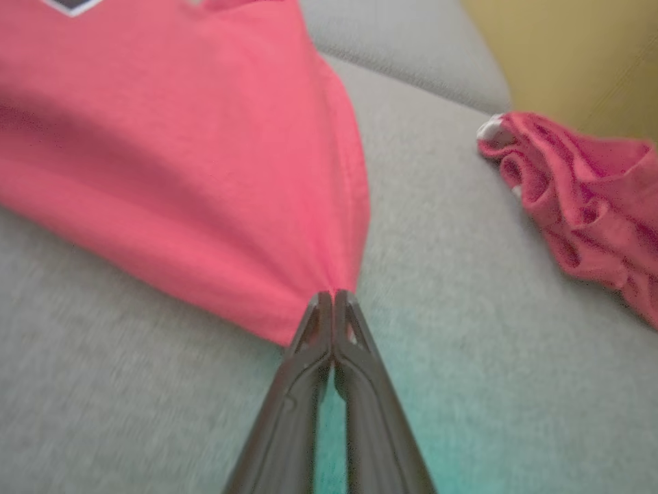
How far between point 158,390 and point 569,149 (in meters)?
0.220

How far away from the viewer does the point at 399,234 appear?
0.163 meters

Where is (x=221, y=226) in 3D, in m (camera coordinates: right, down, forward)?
(-0.039, -0.007, 0.122)

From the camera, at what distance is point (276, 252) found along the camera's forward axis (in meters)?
0.118

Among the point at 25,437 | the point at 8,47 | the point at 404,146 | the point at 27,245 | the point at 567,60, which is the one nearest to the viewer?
the point at 25,437

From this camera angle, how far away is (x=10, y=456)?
78 mm

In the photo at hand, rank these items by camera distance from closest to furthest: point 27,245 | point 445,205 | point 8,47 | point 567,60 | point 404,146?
point 27,245 < point 8,47 < point 445,205 < point 404,146 < point 567,60

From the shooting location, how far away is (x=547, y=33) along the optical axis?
550mm

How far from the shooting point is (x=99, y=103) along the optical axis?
5.22 inches

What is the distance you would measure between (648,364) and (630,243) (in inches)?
2.38

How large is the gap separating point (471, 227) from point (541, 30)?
1.944 ft

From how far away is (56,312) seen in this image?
100mm

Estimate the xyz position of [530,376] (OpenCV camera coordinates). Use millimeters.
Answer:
(82, 53, 132)

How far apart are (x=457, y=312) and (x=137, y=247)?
12.6cm

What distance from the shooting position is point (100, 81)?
14.0cm

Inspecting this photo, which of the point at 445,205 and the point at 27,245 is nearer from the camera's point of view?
the point at 27,245

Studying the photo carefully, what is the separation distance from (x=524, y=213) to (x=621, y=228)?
0.187ft

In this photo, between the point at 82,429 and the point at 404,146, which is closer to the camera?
the point at 82,429

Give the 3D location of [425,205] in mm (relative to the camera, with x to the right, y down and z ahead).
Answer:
(53, -22, 185)

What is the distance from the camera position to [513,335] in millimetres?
143

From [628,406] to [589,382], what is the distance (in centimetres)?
2.0

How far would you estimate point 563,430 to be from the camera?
0.396ft

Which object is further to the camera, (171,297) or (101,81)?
(101,81)
